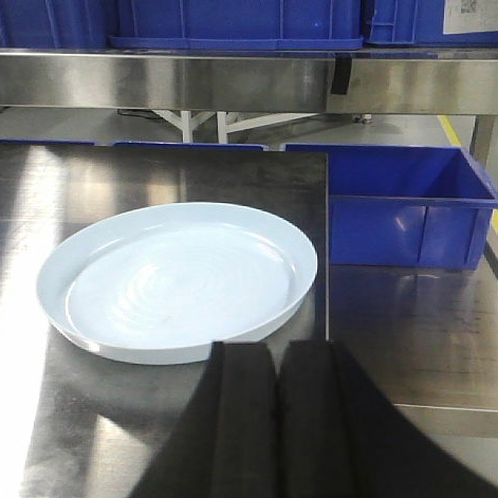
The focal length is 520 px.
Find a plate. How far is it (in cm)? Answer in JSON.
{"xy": [151, 284], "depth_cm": 36.2}
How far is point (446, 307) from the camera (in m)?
1.036
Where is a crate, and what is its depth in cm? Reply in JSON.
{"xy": [407, 205], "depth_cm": 105.3}
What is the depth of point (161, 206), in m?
0.431
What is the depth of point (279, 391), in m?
0.096
